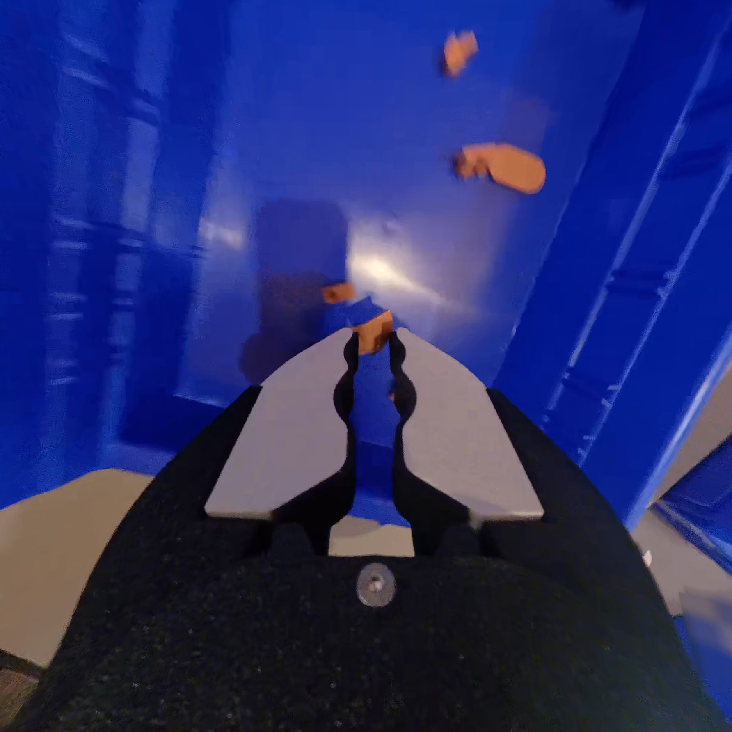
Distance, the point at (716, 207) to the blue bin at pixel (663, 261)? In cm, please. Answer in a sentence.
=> The 3D distance between the point at (716, 207) and the blue bin at pixel (663, 261) comes to 2.1 centimeters.
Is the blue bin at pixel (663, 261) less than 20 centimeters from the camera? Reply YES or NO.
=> YES
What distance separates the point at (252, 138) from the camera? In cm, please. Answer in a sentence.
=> The depth of the point at (252, 138) is 16.2 centimeters.
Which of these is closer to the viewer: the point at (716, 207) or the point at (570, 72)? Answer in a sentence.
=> The nearer to the camera, of the point at (716, 207) and the point at (570, 72), is the point at (716, 207).
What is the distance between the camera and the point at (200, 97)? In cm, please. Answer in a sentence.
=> The point at (200, 97) lies at roughly 13.8 centimeters from the camera.
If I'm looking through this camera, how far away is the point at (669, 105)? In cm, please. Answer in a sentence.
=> The image puts the point at (669, 105) at a depth of 13.3 centimeters.
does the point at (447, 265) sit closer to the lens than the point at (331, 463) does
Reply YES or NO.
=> NO
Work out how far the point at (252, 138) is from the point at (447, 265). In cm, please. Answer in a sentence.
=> The point at (447, 265) lies at a distance from the point at (252, 138) of about 11.9 centimeters.
